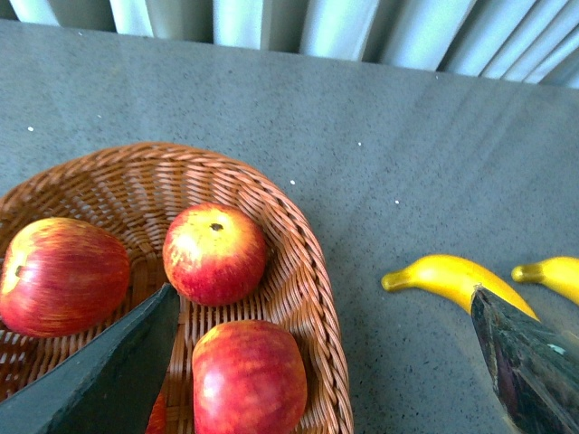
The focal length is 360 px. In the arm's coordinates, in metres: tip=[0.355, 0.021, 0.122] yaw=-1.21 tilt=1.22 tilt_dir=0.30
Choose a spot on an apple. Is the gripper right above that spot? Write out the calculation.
Apple: at (250, 383)
Going straight down, the gripper lands at: (266, 395)
Error right in the image ≈ -0.009 m
Error up in the image ≈ 0.004 m
Image right, in the arm's axes = (cos(yaw), sin(yaw)) = (cos(-1.21), sin(-1.21)) = (0.353, -0.936)
Image up, in the arm's axes = (-sin(yaw), cos(yaw)) = (0.936, 0.353)
Move = error right × image right + error up × image up = -0.009 × (0.353, -0.936) + 0.004 × (0.936, 0.353) = (0.001, 0.010) m
Goal = tip + move = (0.355, 0.021) + (0.001, 0.010) = (0.356, 0.031) m
Length of the move = √(0.001² + 0.010²) = 0.010 m
Lined up (within 0.02 m)? 0.010 < 0.02, so yes
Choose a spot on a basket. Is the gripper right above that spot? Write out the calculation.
Basket: at (129, 190)
Going straight down, the gripper lands at: (266, 395)
Error right in the image ≈ -0.115 m
Error up in the image ≈ 0.158 m
Image right, in the arm's axes = (cos(yaw), sin(yaw)) = (cos(-1.21), sin(-1.21)) = (0.353, -0.936)
Image up, in the arm's axes = (-sin(yaw), cos(yaw)) = (0.936, 0.353)
Move = error right × image right + error up × image up = -0.115 × (0.353, -0.936) + 0.158 × (0.936, 0.353) = (0.107, 0.163) m
Goal = tip + move = (0.355, 0.021) + (0.107, 0.163) = (0.462, 0.184) m
Length of the move = √(0.107² + 0.163²) = 0.195 m
Lined up (within 0.02 m)? 0.195 ≥ 0.02, so no
